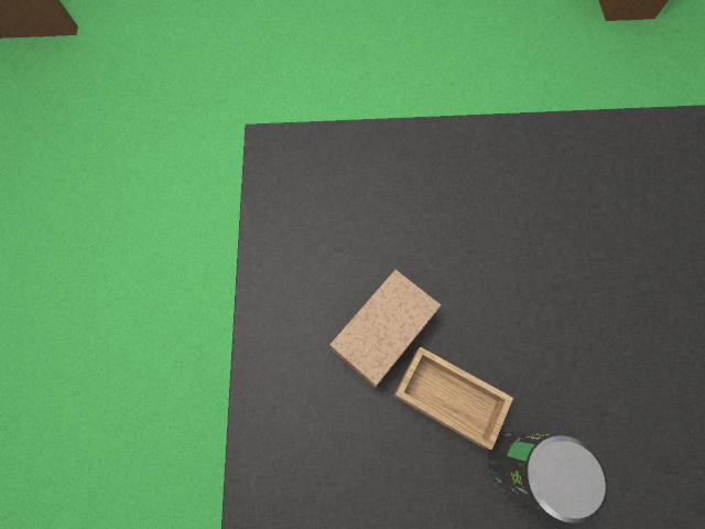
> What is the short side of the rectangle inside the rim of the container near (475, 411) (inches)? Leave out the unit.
2
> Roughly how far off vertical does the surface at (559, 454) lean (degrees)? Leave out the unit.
90
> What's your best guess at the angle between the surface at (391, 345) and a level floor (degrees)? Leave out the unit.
0
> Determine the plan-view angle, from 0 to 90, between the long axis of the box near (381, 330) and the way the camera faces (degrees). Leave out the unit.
43
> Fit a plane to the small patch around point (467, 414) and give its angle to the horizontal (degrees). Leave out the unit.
0
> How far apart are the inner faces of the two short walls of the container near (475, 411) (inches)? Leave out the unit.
4
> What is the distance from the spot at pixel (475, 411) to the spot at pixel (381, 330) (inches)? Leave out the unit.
6
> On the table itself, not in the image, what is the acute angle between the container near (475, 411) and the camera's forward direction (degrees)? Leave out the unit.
59
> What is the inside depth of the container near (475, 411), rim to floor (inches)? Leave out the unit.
1
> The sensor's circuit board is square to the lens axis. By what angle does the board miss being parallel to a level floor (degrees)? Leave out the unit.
20
